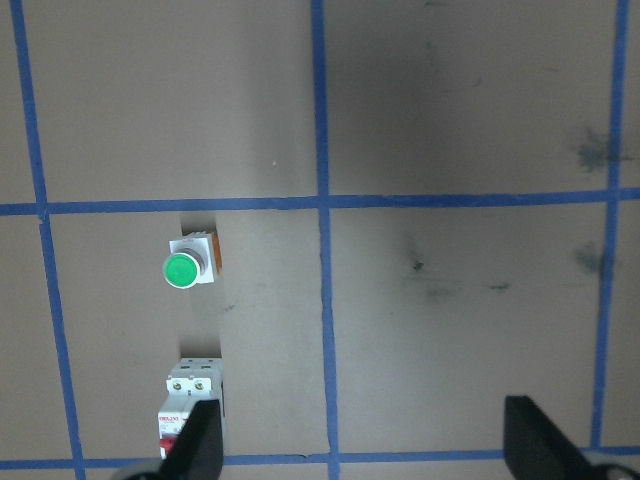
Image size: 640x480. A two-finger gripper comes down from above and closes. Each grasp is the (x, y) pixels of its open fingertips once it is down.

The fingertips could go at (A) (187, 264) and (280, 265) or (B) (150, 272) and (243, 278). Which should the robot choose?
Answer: B

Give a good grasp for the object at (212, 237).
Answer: [[163, 257], [228, 256]]

